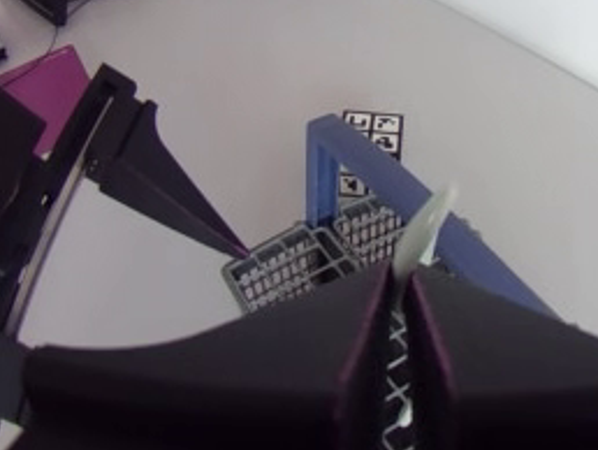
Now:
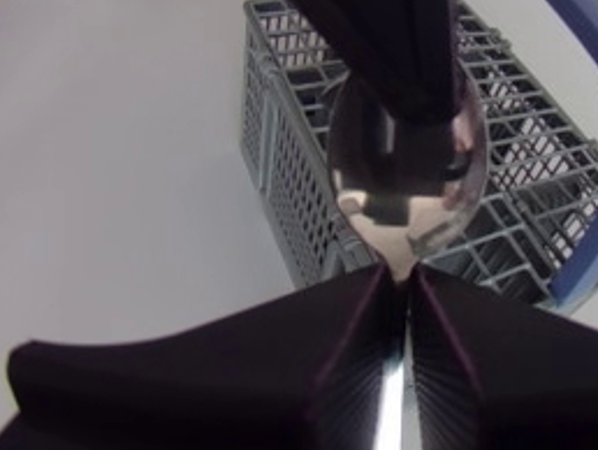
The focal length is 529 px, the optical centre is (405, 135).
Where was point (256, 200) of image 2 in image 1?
hidden
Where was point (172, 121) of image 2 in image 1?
hidden
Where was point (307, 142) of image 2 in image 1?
hidden
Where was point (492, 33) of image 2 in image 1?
[472, 221]
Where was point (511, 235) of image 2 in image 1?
out of view
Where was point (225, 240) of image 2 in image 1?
out of view
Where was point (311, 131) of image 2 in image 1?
hidden
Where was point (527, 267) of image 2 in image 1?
out of view
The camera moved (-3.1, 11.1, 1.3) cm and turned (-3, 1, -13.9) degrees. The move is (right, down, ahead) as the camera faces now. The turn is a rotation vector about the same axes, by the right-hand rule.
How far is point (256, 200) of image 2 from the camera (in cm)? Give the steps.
In image 1: hidden, so can't triangulate
Estimated depth ≈ 33.8 cm
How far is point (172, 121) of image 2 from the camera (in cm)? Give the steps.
In image 1: hidden, so can't triangulate
Estimated depth ≈ 36.3 cm
